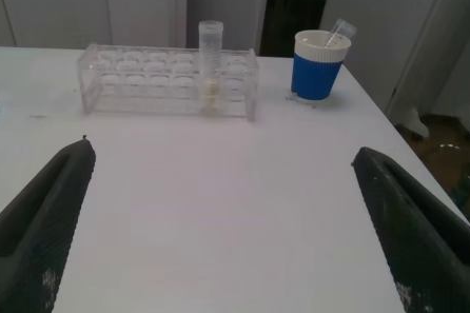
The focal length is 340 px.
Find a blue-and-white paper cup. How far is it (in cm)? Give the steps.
Pixel: (318, 60)
Edges: (318, 100), (323, 30)
Size in the image = sqrt((323 - 318)**2 + (100 - 30)**2) = 70 px
Physical size ~ 10.3 cm
Distance from the camera = focal length * physical size / size in the image = 340 * 10.3 / 70 = 50.0 cm
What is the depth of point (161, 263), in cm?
29.5
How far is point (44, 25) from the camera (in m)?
1.351
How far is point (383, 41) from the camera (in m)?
1.449
